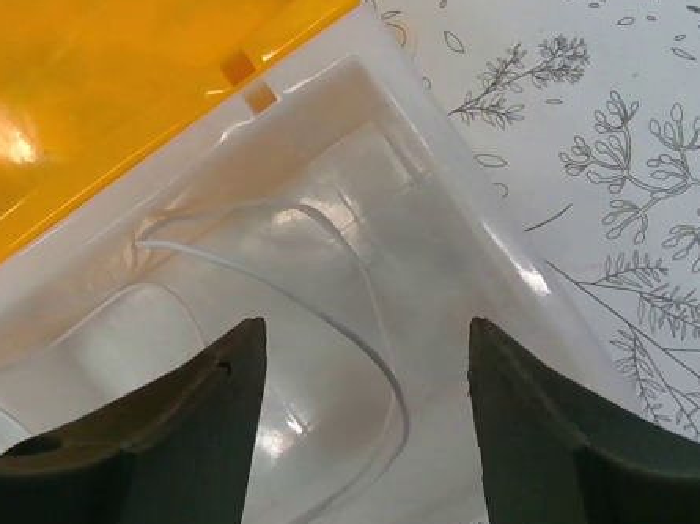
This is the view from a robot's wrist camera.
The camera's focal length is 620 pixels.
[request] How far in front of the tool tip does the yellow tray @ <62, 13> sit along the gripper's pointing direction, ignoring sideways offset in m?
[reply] 0.135 metres
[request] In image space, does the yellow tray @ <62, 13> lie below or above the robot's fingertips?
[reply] Above
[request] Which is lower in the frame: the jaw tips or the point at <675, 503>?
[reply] The point at <675, 503>
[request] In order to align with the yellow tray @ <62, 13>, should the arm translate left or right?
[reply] Left
